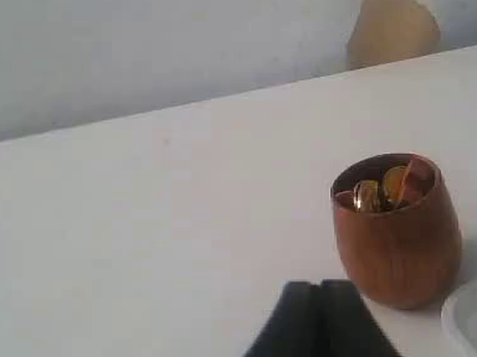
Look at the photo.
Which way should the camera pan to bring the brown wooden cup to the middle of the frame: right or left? right
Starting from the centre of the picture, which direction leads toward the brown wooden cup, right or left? right
